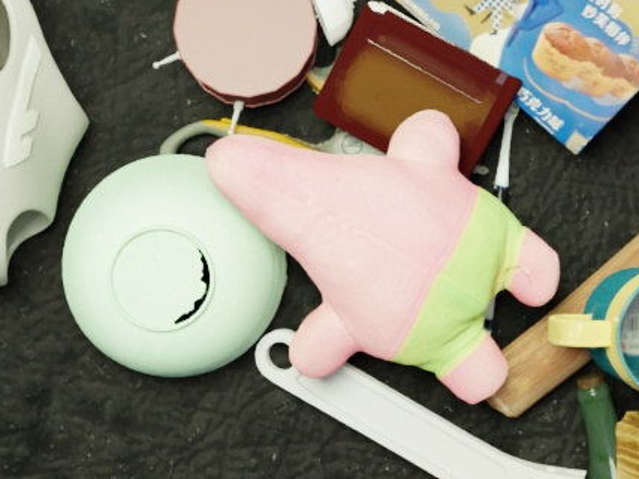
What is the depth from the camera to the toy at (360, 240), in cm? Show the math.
Edge pixels: (207, 149), (501, 385)
True size parallel to the image plane ≈ 23.9 cm
Apparent size = √((501 − 207)² + (385 − 149)²) = 377 px
Focal length ≈ 1370 px
Depth = focal length × true size / apparent size = 1370 × 23.9 / 377 = 86.9 cm
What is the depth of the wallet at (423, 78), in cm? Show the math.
Edge pixels: (337, 54), (491, 139)
True size parallel to the image plane ≈ 11.7 cm
Apparent size = √((491 − 337)² + (139 − 54)²) = 176 px
Depth = focal length × true size / apparent size = 1370 × 11.7 / 176 = 91.1 cm
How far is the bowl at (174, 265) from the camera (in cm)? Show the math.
Edge pixels: (62, 265), (287, 265)
True size parallel to the image plane ≈ 14.6 cm
Apparent size = 287 − 62 = 225 px
Depth = focal length × true size / apparent size = 1370 × 14.6 / 225 = 88.9 cm
